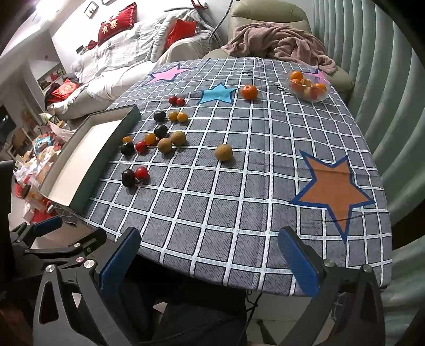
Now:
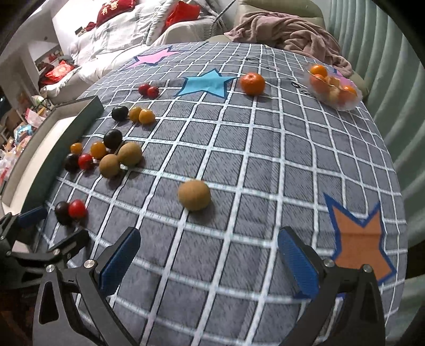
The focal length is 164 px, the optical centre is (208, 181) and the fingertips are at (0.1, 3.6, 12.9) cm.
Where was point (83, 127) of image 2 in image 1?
[128, 127]
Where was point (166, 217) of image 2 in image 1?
[208, 166]
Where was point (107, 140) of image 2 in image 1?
[157, 131]
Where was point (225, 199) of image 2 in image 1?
[240, 155]
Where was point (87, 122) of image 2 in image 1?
[130, 123]
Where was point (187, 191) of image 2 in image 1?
[220, 149]
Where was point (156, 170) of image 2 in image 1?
[197, 145]
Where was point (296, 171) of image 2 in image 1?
[280, 139]
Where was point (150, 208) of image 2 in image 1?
[197, 164]
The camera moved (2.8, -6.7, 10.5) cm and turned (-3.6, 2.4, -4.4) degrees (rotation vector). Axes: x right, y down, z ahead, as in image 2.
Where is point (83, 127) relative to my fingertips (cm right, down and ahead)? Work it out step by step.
In image 1: (128, 127)
Lens distortion: too large to triangulate
Depth ≈ 20.8 cm
Right of the camera ≈ -21.5 cm
Down from the camera ≈ -9.2 cm
Offset = (right, down, depth) − fingertips = (-21.5, -9.2, 20.8) − (0.1, 3.6, 12.9) = (-21.6, -12.8, 7.9) cm
Would the fingertips close on that exact spot? no
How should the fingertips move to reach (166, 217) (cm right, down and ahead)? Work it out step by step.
In image 1: (208, 166)
Lens distortion: small
Without the rotation = (208, 166) rotated by (3.6, -2.4, 4.4) degrees = (203, 155)
Shift in y = 155 − 217 = -62 px
Pixels from centre = 155 − 181 = -26 px
Depth = (focal length × move down − pixels from centre × move ahead) ÷ shift = (164 × (-6.7) − (-26) × 10.5) ÷ (-62) = (-1098.8 − (-273)) ÷ (-62) = -825.8 ÷ (-62) = 13.3 cm
Right of the camera ≈ -3.5 cm
Down from the camera ≈ 3.1 cm
Offset = (right, down, depth) − fingertips = (-3.5, 3.1, 13.3) − (0.1, 3.6, 12.9) = (-3.6, -0.5, 0.4) cm
Would the fingertips close on that exact spot? maybe
